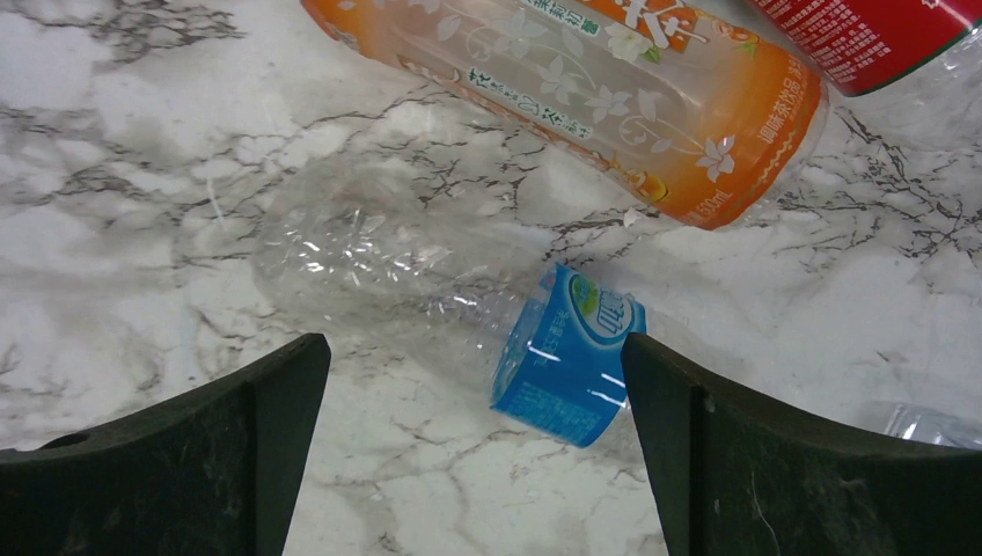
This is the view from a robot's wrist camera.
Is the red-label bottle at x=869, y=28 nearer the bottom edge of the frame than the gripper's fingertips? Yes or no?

No.

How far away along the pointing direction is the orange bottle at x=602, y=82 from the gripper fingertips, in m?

0.065 m from the fingertips.

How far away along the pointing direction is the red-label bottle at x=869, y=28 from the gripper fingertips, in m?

0.075 m from the fingertips.

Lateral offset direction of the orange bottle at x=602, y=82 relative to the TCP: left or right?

right

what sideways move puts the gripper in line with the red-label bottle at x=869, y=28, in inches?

Roughly 4.9 in to the right for the red-label bottle at x=869, y=28.

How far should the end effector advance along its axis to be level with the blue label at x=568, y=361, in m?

0.008 m in the pointing direction.

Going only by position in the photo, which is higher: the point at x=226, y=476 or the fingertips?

The fingertips are higher in the photo.

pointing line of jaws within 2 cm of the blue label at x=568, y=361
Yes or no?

no

